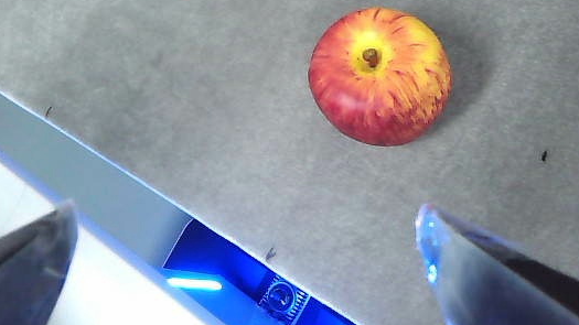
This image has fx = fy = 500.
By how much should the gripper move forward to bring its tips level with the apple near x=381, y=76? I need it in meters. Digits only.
0.121

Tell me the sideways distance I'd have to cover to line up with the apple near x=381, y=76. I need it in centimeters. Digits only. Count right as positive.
+6.4

